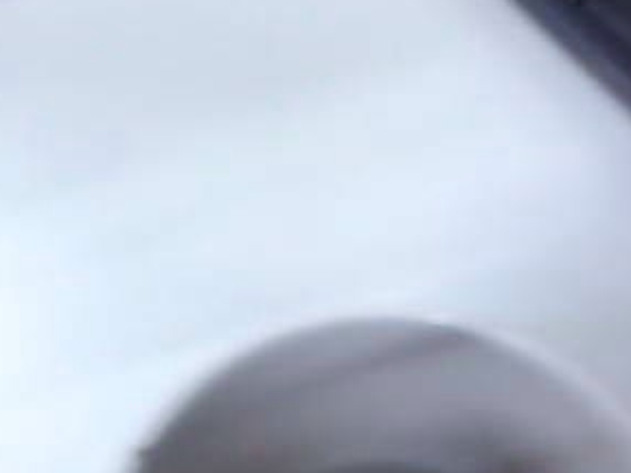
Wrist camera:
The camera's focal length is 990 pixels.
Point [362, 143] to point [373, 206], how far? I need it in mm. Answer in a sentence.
That's roughly 29 mm.
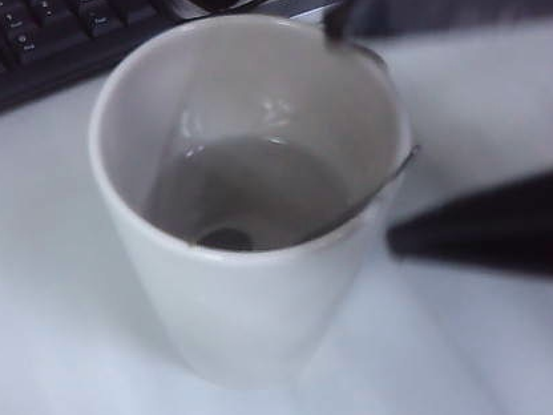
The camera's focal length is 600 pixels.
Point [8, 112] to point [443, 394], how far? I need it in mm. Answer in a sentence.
That's roughly 259 mm.
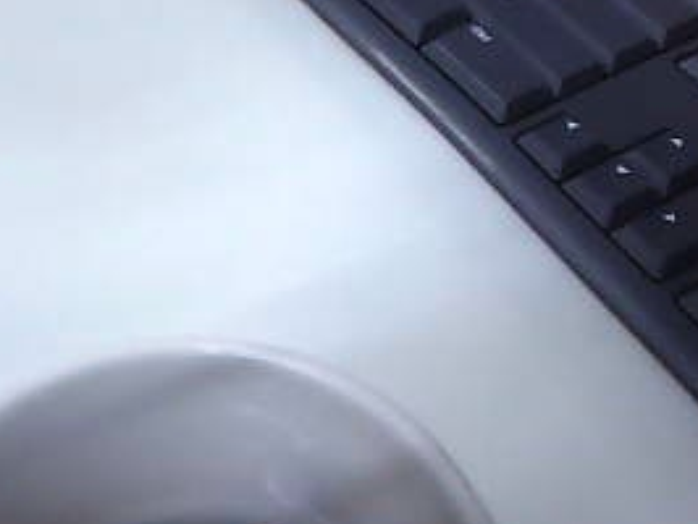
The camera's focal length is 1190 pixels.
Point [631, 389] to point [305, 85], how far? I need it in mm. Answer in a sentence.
That's roughly 136 mm.
